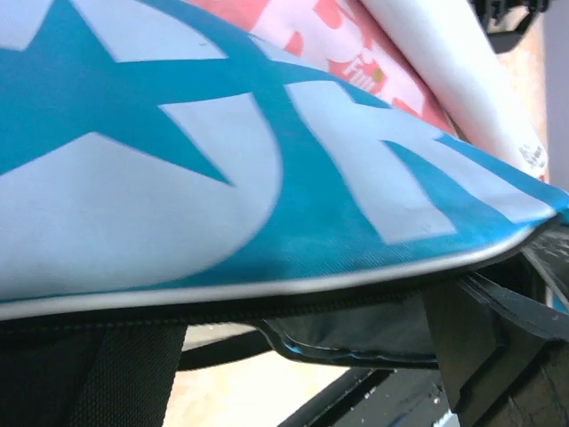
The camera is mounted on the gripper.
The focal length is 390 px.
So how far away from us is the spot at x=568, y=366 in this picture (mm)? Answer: about 57 mm
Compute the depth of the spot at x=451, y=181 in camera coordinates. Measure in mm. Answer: about 120 mm
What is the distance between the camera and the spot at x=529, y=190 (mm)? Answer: about 141 mm
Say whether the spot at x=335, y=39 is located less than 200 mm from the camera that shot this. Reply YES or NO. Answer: NO
